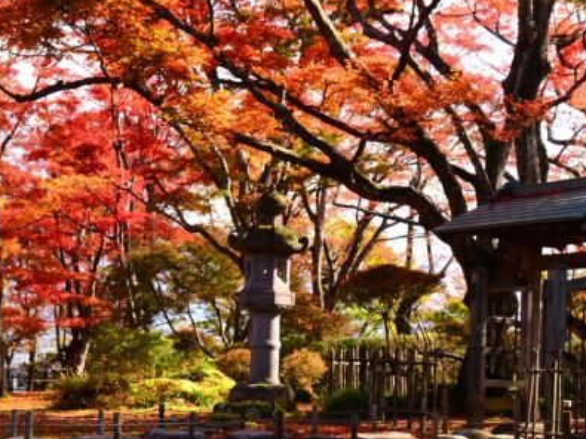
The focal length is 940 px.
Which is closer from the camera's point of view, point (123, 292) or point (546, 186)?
point (546, 186)

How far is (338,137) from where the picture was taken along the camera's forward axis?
62.4ft

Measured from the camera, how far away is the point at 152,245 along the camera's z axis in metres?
21.2

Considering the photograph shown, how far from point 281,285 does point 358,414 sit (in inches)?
122

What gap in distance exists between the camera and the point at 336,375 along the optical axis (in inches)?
616

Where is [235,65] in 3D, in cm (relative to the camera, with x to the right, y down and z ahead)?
(-88, -233, 1434)

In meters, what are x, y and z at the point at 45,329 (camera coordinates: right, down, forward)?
(-6.11, 2.73, 23.00)

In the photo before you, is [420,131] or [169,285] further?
[169,285]

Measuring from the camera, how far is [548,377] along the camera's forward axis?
35.5ft

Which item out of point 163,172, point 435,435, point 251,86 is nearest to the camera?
point 435,435

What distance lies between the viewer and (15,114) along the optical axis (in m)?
20.1

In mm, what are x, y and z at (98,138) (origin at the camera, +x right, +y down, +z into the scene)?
(-4130, -1715, 19976)

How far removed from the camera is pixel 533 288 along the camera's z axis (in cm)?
1299

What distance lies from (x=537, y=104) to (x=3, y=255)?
40.9 ft

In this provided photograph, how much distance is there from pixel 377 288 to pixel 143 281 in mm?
6813

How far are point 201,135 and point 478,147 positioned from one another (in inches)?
330

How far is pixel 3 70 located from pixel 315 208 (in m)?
8.08

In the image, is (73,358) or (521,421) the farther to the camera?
(73,358)

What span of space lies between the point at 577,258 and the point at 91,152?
11.1m

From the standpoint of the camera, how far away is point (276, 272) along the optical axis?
15246 mm

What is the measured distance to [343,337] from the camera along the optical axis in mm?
19696

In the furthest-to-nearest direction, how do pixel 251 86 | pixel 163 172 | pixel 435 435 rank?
pixel 163 172
pixel 251 86
pixel 435 435

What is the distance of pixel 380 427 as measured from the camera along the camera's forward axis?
44.0ft
